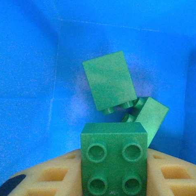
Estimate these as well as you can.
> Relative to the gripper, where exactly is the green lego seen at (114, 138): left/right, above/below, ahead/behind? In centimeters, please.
right by 0.0 cm, then up by 2.2 cm, then back by 1.0 cm
